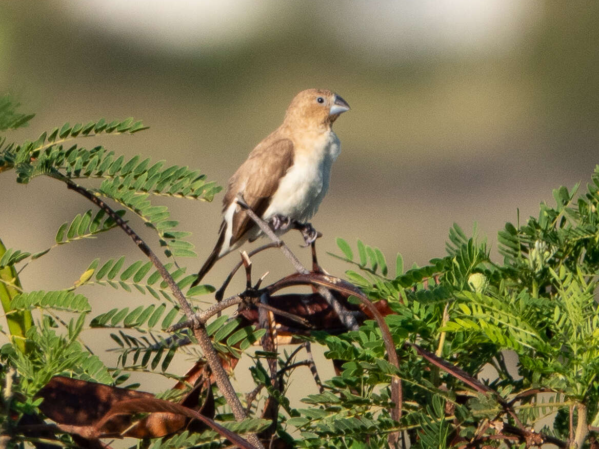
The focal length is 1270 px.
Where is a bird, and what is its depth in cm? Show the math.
Location: (281, 175)
Opposite edges: (196, 284), (337, 95)
Size in pixels = √((337 - 196)² + (284 - 95)²) = 236 px
Physical size ≈ 10.7 cm
Depth = focal length · physical size / size in pixels = 1270 · 10.7 / 236 = 57.6 cm
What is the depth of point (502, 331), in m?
0.289
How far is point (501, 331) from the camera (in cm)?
28.9
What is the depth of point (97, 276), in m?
0.309
